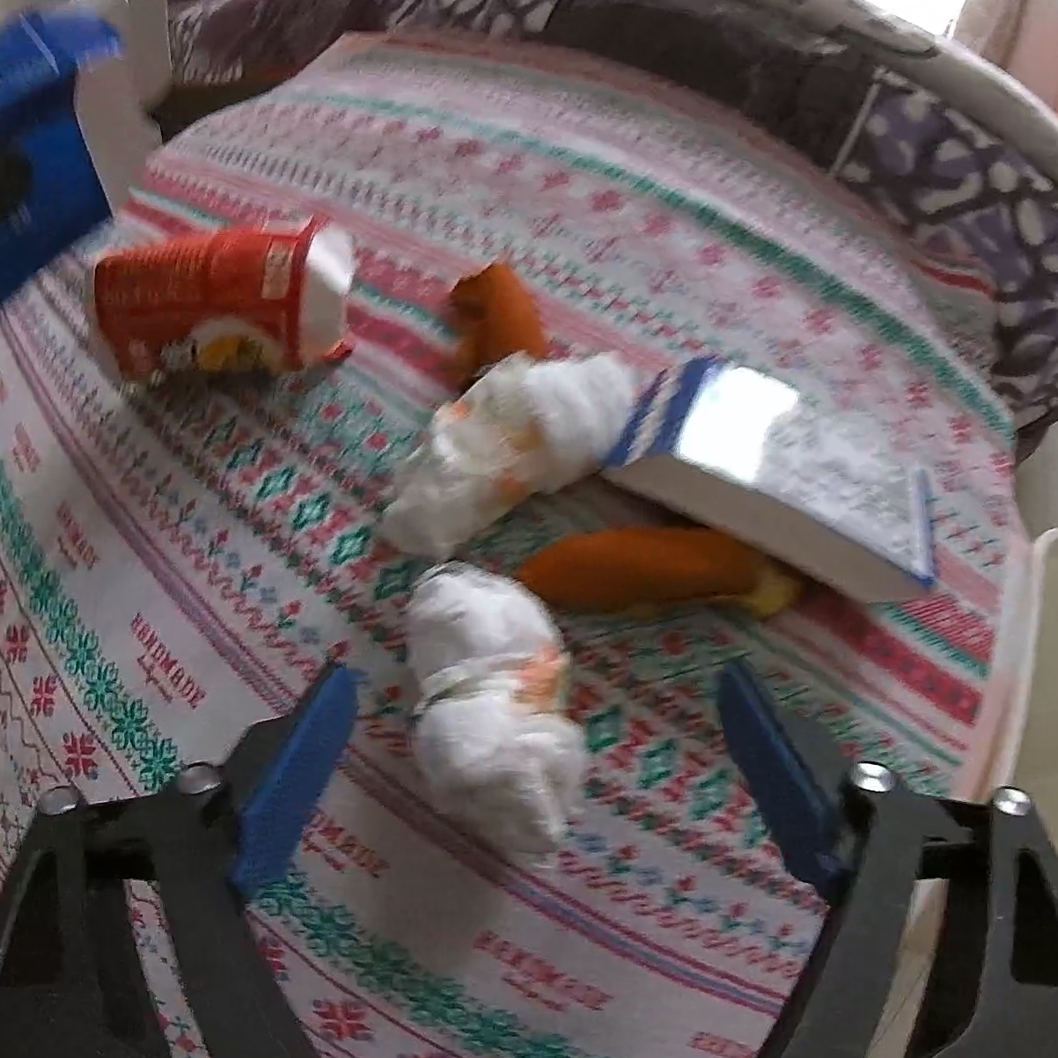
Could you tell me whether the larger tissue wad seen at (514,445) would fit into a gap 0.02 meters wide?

No.

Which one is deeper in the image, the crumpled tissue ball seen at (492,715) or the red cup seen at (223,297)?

The more distant is the red cup.

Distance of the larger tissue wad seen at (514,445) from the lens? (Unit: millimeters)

Somewhere near 144 millimeters.

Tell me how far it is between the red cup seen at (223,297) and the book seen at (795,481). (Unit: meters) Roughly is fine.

That's roughly 0.18 meters.

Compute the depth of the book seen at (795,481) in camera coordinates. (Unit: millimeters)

That's 140 millimeters.

